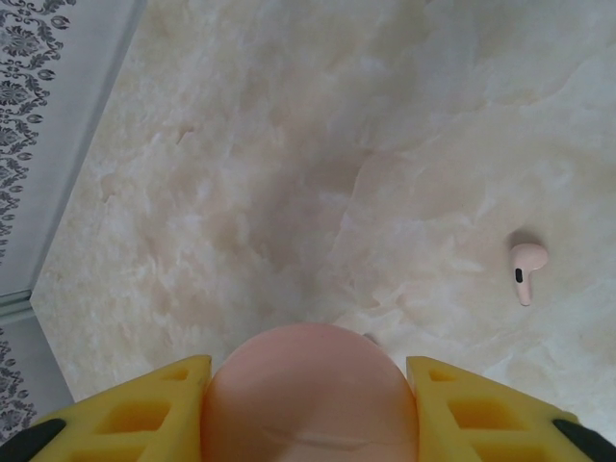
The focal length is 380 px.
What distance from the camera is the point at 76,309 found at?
1.755ft

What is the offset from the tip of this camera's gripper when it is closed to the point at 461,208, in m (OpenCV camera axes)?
(0.084, -0.050, 0.116)

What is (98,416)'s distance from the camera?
2.68 inches

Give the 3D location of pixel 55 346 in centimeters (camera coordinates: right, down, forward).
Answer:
(-41.2, 18.2, 60.9)

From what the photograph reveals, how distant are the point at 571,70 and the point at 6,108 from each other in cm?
48.6

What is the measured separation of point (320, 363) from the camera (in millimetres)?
80

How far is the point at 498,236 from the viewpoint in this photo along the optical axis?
0.201 meters

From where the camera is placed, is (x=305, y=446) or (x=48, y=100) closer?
(x=305, y=446)

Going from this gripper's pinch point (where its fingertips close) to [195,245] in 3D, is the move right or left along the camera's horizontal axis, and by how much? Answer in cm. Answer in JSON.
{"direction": "left", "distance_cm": 10.5}

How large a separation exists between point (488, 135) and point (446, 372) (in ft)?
0.507

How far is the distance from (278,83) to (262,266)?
0.456 feet

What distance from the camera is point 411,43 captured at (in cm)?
21.1

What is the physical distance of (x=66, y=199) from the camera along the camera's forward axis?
514mm

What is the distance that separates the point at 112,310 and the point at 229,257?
24.1 centimetres

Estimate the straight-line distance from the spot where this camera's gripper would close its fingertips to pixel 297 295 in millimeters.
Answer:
197

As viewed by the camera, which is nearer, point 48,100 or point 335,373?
point 335,373

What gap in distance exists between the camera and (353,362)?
81mm

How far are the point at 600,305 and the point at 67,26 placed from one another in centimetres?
46.8

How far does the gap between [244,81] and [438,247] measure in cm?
18.7

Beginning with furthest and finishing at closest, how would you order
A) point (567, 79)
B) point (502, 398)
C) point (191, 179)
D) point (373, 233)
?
point (191, 179), point (373, 233), point (567, 79), point (502, 398)

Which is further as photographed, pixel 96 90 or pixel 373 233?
pixel 96 90

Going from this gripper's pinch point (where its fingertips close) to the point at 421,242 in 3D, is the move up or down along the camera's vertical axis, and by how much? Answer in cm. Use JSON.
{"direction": "up", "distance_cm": 3.1}

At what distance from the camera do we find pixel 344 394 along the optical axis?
3.03 inches

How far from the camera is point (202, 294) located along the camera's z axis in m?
0.358

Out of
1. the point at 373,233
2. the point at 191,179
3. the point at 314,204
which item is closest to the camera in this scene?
the point at 373,233

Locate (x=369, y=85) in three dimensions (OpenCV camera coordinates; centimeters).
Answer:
(3.7, -9.1, 22.9)

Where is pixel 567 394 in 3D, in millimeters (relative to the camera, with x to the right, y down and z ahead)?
(134, 82, 193)
